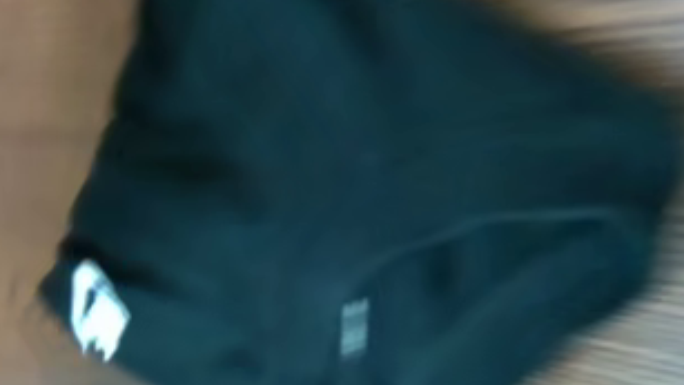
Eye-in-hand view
Q1. Where in the image do you see the shirt, and how far from the camera (in meters)?
A1. (355, 248), 0.192 m

